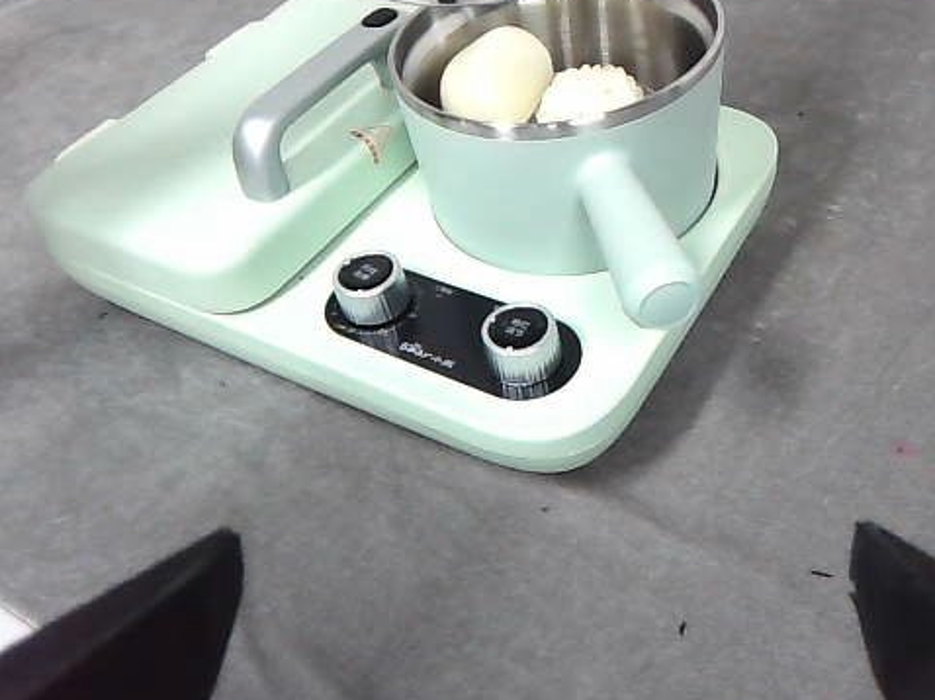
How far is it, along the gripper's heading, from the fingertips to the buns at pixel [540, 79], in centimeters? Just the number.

35.0

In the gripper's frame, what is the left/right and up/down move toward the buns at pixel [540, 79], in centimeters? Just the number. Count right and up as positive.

-0.3, 3.6

